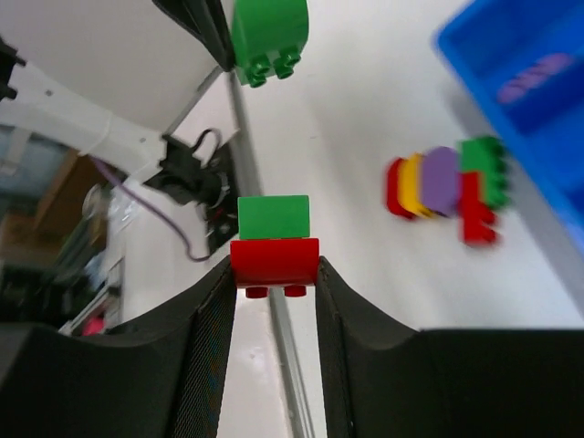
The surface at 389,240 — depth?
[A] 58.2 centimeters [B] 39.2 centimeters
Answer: B
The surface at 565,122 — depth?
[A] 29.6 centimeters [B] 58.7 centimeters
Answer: A
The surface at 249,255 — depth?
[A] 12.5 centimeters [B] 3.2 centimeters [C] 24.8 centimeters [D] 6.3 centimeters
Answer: A
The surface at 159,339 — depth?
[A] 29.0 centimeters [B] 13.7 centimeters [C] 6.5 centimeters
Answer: C
